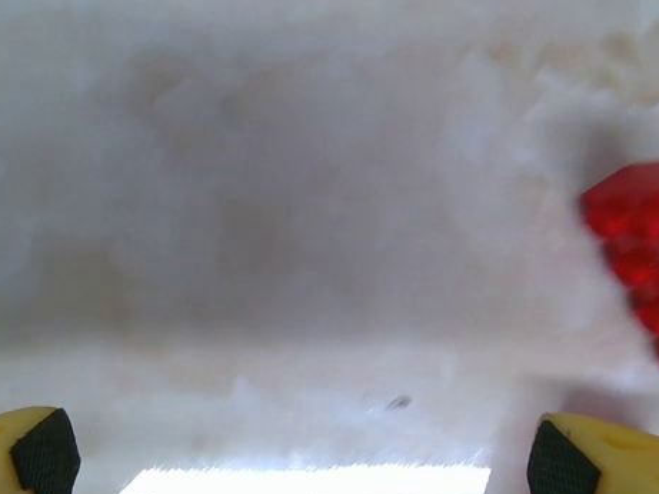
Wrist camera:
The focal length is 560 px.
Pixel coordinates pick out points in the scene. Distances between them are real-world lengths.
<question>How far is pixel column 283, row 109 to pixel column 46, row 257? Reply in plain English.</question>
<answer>The straight-line distance between pixel column 283, row 109 and pixel column 46, row 257 is 7.3 cm.</answer>
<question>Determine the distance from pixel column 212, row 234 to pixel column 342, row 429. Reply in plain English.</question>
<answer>Pixel column 342, row 429 lies at a distance from pixel column 212, row 234 of about 6.5 cm.</answer>
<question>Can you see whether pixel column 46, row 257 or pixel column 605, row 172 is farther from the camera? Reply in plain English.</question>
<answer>Measured from the camera, the farther of pixel column 46, row 257 and pixel column 605, row 172 is pixel column 605, row 172.</answer>
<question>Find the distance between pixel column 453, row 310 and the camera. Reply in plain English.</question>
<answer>In this image, the depth of pixel column 453, row 310 is roughly 16.2 cm.</answer>
